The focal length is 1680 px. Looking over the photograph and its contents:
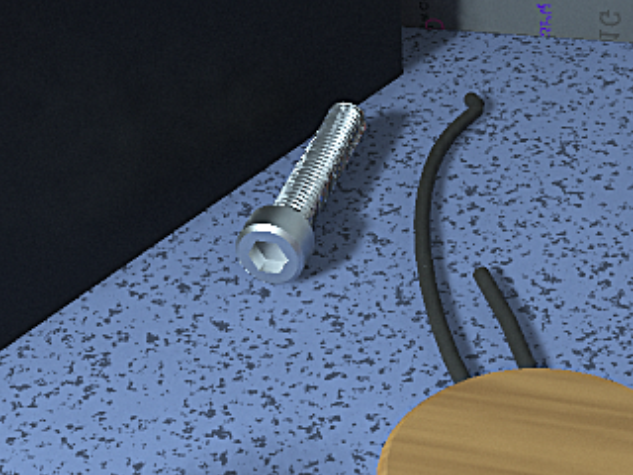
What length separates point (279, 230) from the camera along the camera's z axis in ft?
1.846

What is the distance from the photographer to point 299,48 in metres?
0.631

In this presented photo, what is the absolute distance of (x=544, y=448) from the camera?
1.086 feet

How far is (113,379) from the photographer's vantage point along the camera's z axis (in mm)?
541

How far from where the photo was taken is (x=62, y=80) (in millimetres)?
537

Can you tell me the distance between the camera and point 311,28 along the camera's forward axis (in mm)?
633
